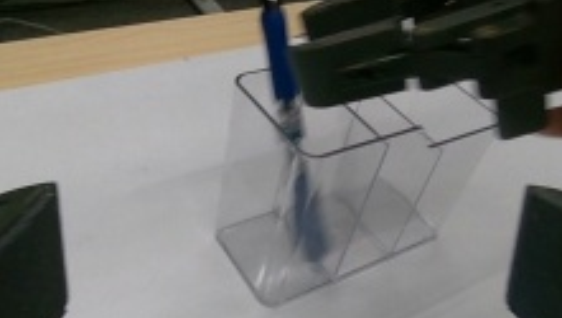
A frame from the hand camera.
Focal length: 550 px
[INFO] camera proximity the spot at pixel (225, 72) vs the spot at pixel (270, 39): the spot at pixel (270, 39)
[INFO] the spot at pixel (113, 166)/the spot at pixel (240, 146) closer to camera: the spot at pixel (240, 146)
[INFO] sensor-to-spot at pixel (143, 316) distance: 25.9 centimeters
